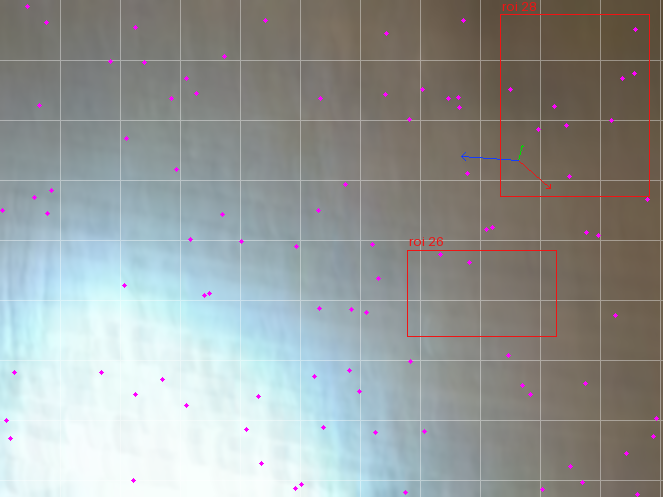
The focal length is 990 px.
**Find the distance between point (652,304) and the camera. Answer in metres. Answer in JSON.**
{"estimate_m": 0.201}

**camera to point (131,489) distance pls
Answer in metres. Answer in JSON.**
{"estimate_m": 0.220}

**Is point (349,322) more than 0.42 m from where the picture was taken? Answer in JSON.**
{"estimate": false}

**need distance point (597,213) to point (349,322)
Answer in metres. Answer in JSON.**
{"estimate_m": 0.056}

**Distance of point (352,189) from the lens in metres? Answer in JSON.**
{"estimate_m": 0.200}

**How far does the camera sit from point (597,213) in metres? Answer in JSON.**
{"estimate_m": 0.197}

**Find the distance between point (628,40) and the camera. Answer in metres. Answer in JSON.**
{"estimate_m": 0.189}

